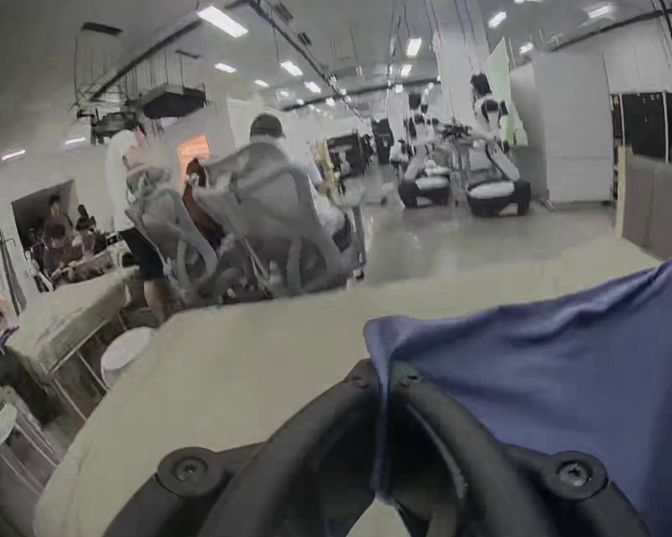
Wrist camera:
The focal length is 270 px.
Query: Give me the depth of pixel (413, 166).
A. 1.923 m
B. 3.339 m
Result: B. 3.339 m
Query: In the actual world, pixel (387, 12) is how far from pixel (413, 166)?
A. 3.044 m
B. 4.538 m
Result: B. 4.538 m
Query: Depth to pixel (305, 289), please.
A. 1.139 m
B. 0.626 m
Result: A. 1.139 m
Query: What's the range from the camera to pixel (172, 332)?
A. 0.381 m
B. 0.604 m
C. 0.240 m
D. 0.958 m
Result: D. 0.958 m
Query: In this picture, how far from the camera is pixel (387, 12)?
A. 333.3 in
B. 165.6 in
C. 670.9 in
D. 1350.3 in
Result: B. 165.6 in
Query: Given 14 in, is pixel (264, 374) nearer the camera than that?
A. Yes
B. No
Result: B. No
